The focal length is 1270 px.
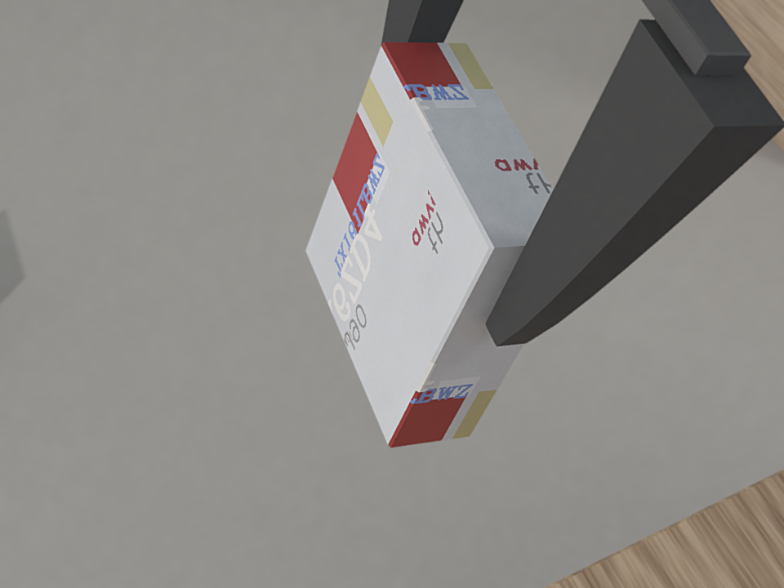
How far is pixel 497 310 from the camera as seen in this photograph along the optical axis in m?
0.323

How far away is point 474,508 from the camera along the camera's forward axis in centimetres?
124.9

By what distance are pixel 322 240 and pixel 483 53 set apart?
1305mm

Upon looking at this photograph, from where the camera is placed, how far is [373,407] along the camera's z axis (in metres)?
0.371

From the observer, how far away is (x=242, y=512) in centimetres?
130.4

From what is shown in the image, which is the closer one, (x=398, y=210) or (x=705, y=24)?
(x=705, y=24)

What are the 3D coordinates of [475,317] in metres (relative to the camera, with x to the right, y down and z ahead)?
(0.022, 0.006, 0.327)

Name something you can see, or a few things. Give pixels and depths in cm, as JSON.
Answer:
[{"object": "box", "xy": [426, 238], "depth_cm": 33.4}]

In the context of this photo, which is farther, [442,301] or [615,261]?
[442,301]

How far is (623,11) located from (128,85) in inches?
26.88

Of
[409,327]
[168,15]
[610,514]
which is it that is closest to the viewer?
[409,327]

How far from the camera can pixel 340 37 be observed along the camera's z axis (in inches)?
68.54

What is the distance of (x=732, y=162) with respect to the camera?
0.257 meters

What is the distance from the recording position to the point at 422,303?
0.339 meters

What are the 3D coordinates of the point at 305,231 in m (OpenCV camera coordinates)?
(-0.103, -0.075, 1.529)

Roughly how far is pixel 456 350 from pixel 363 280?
0.153ft

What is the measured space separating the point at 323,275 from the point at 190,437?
1013 millimetres

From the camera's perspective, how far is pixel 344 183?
0.377 metres
